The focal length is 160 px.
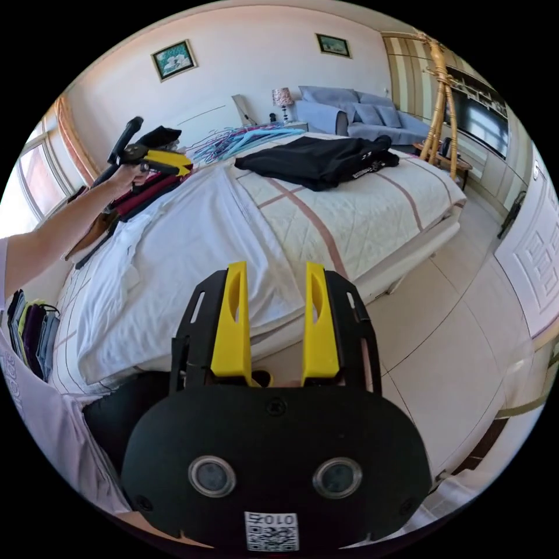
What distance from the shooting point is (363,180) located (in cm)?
25.7

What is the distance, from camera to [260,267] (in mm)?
222

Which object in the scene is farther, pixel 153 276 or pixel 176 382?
pixel 153 276

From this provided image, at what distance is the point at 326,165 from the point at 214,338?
325 millimetres

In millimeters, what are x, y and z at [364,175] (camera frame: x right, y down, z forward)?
(174, -225, 263)

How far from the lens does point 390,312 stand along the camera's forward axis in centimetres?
74.9

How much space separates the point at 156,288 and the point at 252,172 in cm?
37.9

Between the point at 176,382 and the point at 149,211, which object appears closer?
the point at 176,382

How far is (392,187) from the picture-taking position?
0.787 feet

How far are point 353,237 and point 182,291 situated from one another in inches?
10.72

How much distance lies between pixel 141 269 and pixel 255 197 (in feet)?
0.912

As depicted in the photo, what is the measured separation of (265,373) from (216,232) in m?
0.647

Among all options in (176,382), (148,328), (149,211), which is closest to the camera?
(176,382)

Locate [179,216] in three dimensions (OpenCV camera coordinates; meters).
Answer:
(-0.250, -0.172, 0.342)

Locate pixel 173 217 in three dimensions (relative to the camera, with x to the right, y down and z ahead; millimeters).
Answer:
(-271, -174, 347)

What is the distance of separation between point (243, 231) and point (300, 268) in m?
0.108

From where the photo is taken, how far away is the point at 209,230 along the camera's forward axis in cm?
26.8

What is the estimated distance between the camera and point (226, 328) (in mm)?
74

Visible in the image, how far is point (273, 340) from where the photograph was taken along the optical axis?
0.270m

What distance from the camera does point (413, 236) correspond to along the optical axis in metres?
0.242

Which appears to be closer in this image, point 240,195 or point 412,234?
point 412,234

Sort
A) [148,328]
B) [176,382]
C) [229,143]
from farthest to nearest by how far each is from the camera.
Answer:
[229,143]
[148,328]
[176,382]

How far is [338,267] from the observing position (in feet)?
0.766
